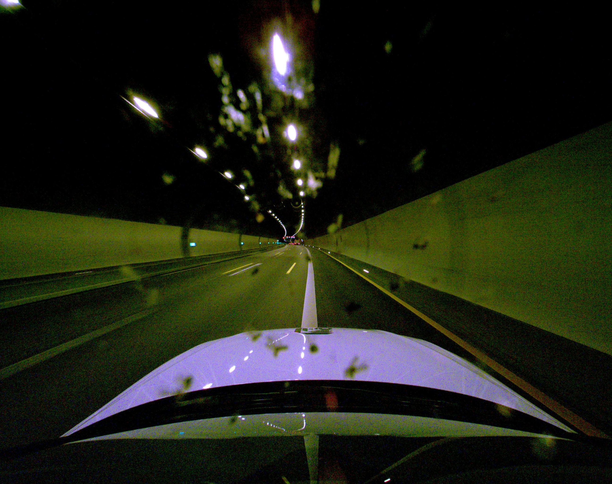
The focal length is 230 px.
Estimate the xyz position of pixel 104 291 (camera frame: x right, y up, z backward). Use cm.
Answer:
(-700, -169, -781)

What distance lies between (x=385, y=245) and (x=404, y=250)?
2567mm

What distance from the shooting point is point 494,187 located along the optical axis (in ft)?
16.0

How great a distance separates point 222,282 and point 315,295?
4.46 meters

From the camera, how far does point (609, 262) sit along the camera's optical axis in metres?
3.11

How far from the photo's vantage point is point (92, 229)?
13335mm

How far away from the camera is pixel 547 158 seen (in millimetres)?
3713

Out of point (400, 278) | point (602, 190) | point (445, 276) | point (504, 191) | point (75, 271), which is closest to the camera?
point (602, 190)

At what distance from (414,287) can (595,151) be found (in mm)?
4849

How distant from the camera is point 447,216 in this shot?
6.74 metres

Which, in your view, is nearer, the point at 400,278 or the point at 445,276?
the point at 445,276

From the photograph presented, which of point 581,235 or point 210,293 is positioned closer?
point 581,235

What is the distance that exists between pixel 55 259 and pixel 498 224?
17988mm

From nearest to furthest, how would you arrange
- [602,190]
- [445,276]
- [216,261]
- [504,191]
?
[602,190] → [504,191] → [445,276] → [216,261]

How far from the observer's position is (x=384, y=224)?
1234 cm

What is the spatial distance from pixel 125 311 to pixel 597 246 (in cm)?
881

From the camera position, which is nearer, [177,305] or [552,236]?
[552,236]

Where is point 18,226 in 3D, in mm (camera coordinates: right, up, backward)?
(-12700, 632, -9978)

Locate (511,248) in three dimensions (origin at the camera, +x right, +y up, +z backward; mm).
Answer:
(4100, -162, -4670)

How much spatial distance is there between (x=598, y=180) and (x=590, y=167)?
21cm

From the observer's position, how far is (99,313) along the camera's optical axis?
17.1 feet

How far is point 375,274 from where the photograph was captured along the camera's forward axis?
9.92 m

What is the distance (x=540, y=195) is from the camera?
13.1ft
